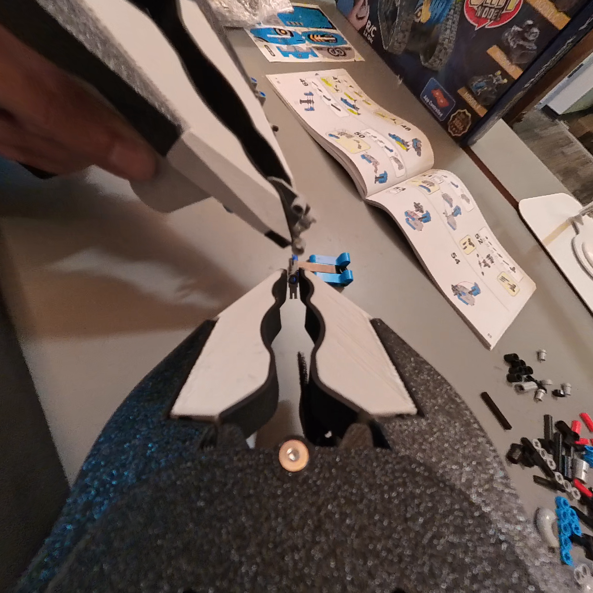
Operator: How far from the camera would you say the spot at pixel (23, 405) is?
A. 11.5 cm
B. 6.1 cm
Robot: A
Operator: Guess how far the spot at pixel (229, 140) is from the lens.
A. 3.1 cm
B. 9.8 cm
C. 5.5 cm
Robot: B
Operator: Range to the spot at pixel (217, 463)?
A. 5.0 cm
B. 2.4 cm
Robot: A
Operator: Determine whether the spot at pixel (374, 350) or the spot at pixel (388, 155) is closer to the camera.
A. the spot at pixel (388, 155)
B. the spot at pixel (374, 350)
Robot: B
